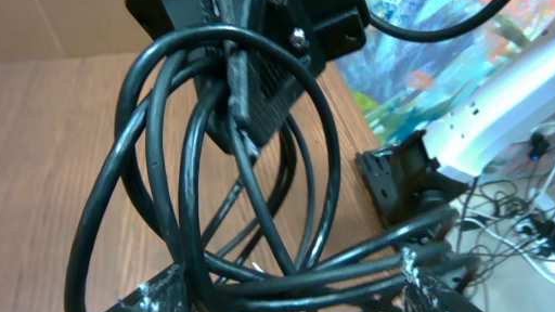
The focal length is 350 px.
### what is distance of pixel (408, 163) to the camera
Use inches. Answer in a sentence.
Pixel (408, 163) lies at roughly 15 inches from the camera.

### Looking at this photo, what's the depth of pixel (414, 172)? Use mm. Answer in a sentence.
The camera is separated from pixel (414, 172) by 379 millimetres.

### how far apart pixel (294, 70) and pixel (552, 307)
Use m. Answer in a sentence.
The distance separating pixel (294, 70) and pixel (552, 307) is roughly 1.67 metres.

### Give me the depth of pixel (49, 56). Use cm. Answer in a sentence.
Pixel (49, 56) appears at a camera distance of 79 centimetres.

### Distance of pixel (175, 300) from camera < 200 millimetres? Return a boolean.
true

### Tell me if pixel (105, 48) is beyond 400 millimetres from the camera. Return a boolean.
true

